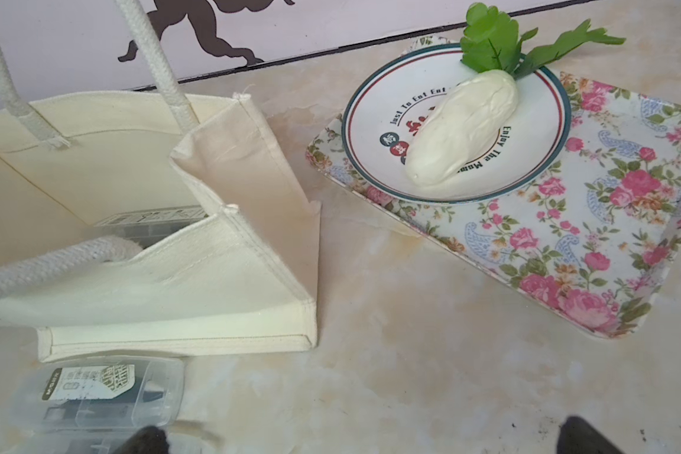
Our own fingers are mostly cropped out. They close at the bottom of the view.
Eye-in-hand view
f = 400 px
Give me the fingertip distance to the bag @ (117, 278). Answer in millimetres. 174
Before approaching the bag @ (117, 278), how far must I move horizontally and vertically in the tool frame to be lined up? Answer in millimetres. left: 131 and down: 31
